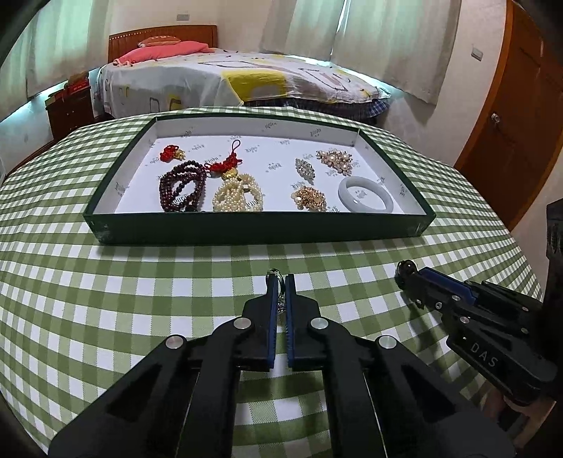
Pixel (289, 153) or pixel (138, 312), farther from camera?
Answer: pixel (289, 153)
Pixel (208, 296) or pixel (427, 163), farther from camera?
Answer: pixel (427, 163)
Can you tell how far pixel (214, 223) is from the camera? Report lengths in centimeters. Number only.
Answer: 14.5
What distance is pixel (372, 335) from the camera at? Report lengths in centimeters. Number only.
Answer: 13.3
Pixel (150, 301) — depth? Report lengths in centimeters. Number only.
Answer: 12.3
